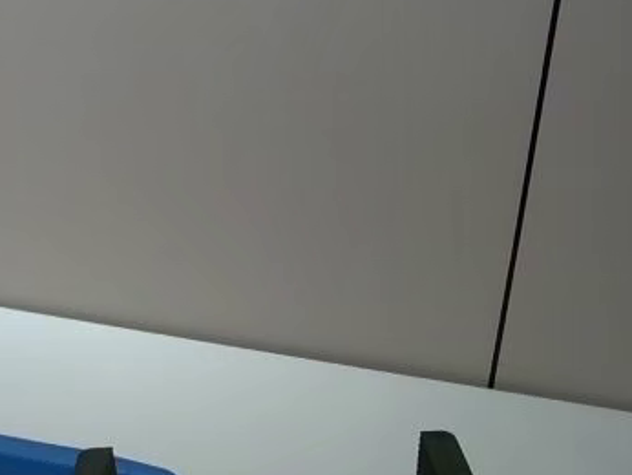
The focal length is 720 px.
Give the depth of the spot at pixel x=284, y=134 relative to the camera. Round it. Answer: approximately 55 cm
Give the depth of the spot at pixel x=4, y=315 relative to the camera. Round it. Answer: approximately 63 cm
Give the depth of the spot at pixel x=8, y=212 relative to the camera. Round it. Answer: approximately 62 cm
